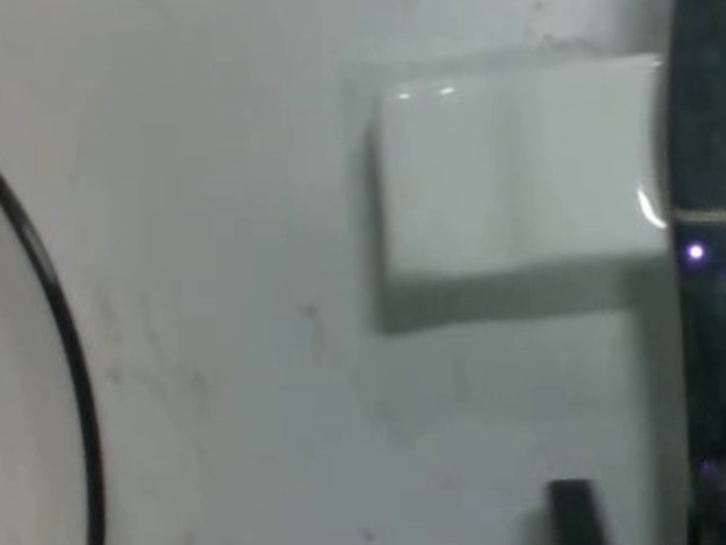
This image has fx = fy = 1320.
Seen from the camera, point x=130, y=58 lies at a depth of 0.214 m.
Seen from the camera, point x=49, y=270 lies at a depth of 0.207 m.
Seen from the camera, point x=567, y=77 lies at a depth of 0.194 m.
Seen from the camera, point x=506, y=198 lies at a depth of 0.194 m.
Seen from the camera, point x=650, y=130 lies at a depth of 0.191 m.
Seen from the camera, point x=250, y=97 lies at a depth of 0.211 m.
